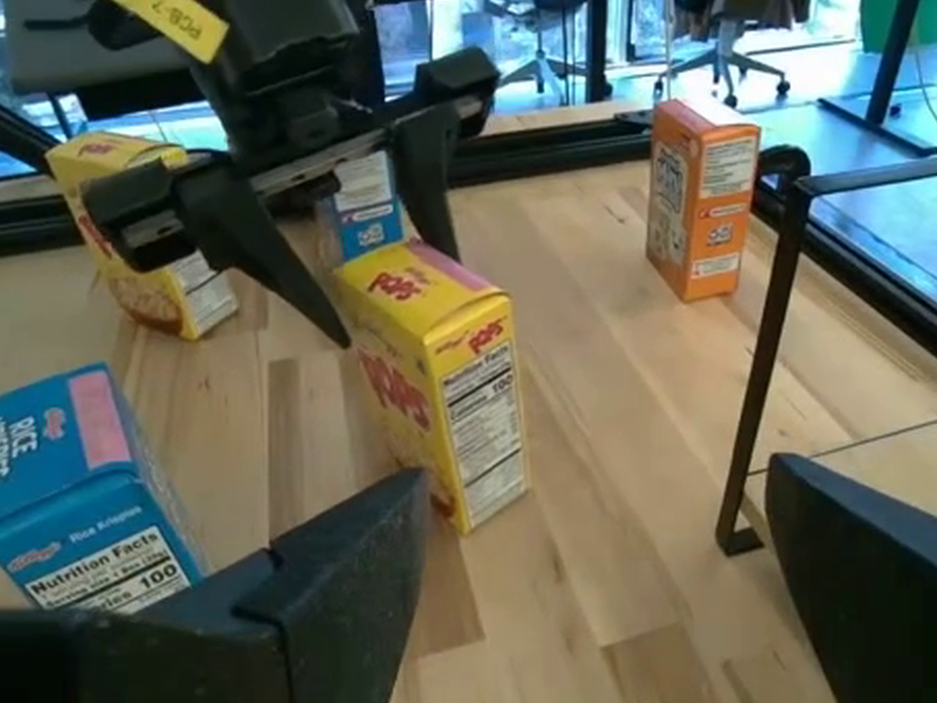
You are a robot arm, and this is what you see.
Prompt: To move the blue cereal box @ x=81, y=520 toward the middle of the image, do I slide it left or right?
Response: right

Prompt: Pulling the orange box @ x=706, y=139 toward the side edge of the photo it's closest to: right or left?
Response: right

